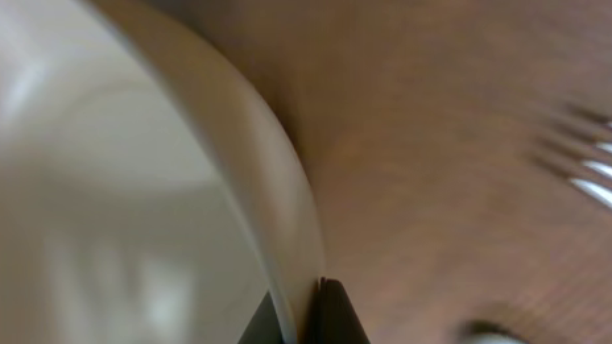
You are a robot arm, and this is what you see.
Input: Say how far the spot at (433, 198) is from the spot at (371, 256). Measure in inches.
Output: 1.2in
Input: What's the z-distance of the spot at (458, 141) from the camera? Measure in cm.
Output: 12.7cm
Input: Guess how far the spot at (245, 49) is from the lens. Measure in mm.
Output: 144mm
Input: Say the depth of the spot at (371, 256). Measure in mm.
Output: 150mm
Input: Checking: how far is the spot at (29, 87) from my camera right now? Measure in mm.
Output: 139mm
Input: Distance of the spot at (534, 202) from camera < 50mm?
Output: no
